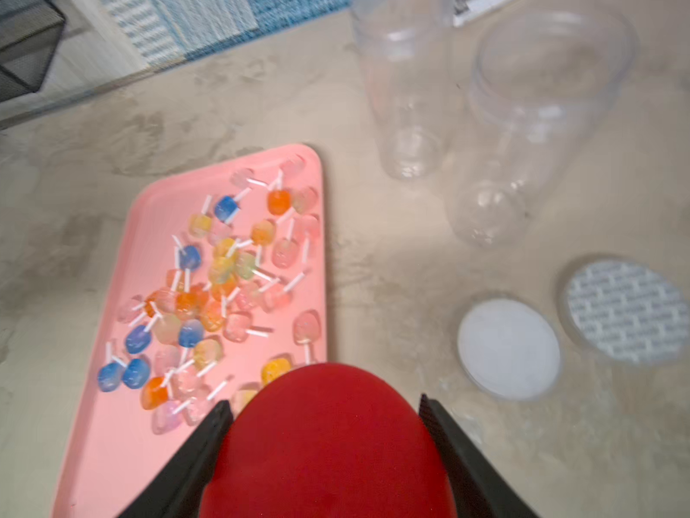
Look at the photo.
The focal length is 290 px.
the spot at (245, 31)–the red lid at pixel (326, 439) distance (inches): 20
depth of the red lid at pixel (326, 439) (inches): 3
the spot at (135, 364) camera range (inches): 10
